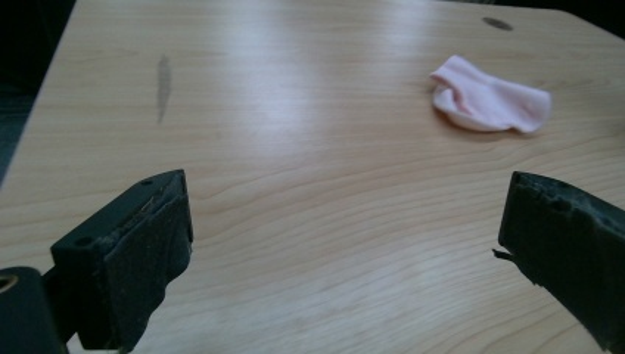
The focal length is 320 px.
**Question:** Depth estimate for pixel [251, 272], please.
A: 290 mm
B: 146 mm
C: 575 mm
D: 1141 mm
**Answer:** B: 146 mm

**Question:** Depth estimate for the crumpled pink sock located at [490, 101], please.
A: 30 mm
B: 63 mm
C: 268 mm
D: 130 mm
**Answer:** C: 268 mm

**Question:** Depth estimate for pixel [72, 186], please.
A: 160 mm
B: 108 mm
**Answer:** A: 160 mm

**Question:** Depth estimate for pixel [364, 291], please.
A: 149 mm
B: 320 mm
C: 685 mm
**Answer:** A: 149 mm

**Question:** Depth estimate for pixel [285, 109], please.
A: 236 mm
B: 132 mm
C: 423 mm
**Answer:** A: 236 mm

